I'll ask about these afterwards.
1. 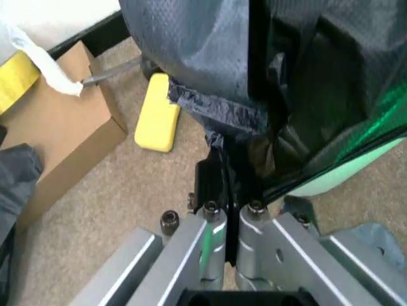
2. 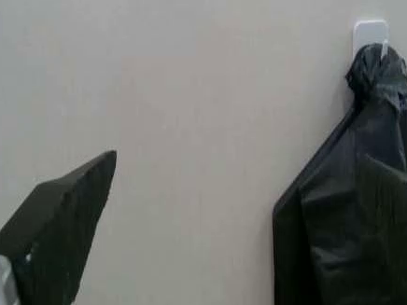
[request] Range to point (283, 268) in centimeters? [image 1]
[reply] 7.6 centimeters.
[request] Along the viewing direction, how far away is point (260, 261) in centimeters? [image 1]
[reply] Depth: 9.2 centimeters.
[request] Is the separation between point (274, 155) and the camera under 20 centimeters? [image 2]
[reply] no
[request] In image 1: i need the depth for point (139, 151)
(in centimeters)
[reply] I'd estimate 38.2 centimeters.
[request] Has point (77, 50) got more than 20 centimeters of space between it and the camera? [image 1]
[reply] yes
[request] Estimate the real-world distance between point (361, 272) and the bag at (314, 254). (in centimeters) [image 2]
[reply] ~7.5 centimeters
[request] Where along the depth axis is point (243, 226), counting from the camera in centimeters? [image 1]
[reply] 9.0 centimeters from the camera.
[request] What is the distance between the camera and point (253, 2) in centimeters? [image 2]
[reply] The depth is 43.0 centimeters.
